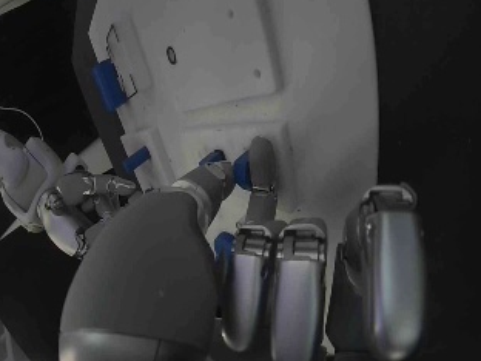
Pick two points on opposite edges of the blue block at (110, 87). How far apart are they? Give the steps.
True size ~ 5.9 cm
Edge pixels: (100, 64), (118, 107)
Size in pixels = sqrt((118 - 100)**2 + (107 - 64)**2) = 47 px
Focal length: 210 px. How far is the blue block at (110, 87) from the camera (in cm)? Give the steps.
Distance from the camera = focal length * true size / size in pixels = 210 * 5.9 / 47 = 26.4 cm
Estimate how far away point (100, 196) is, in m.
0.28
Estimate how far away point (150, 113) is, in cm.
24.4
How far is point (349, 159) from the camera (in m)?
0.10
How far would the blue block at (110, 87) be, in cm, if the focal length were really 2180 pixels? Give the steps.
Distance from the camera = focal length * true size / size in pixels = 2180 * 5.9 / 47 = 273.7 cm
